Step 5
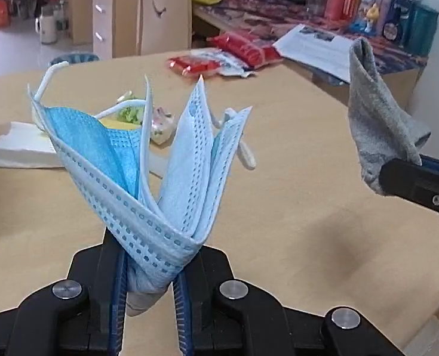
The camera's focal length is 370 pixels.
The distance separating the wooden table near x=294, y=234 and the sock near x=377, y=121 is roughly 0.167 m.
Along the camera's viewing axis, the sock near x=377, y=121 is 0.196 m out.
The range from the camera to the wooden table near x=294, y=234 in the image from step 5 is 0.339 m.
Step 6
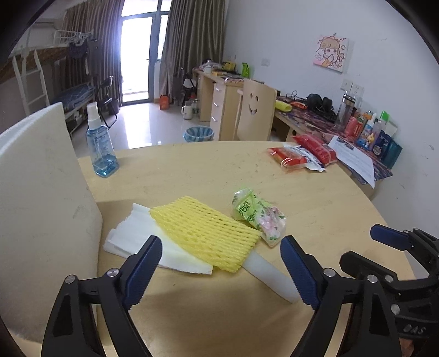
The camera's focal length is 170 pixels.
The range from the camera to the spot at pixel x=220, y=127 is 1.473 m.
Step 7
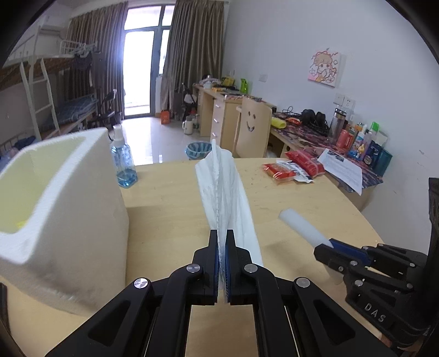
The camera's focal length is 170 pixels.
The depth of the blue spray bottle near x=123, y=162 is 0.274 m.
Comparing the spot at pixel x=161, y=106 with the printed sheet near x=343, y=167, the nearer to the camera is the printed sheet near x=343, y=167.
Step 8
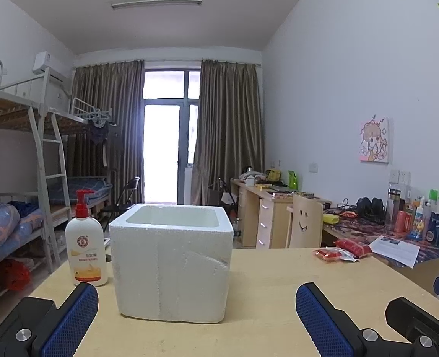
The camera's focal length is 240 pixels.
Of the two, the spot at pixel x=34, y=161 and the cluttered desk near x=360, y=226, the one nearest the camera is the cluttered desk near x=360, y=226.
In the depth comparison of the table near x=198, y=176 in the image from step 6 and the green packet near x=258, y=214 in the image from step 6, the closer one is the green packet.
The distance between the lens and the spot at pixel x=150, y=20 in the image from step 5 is 1.116 m.
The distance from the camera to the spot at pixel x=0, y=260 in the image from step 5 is 0.254 m.
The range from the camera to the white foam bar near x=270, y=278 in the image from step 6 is 0.151 m.
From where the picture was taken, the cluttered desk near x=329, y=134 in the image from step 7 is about 0.783 m away.
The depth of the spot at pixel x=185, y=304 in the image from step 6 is 0.130 m.
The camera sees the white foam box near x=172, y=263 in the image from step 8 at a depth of 0.299 m.
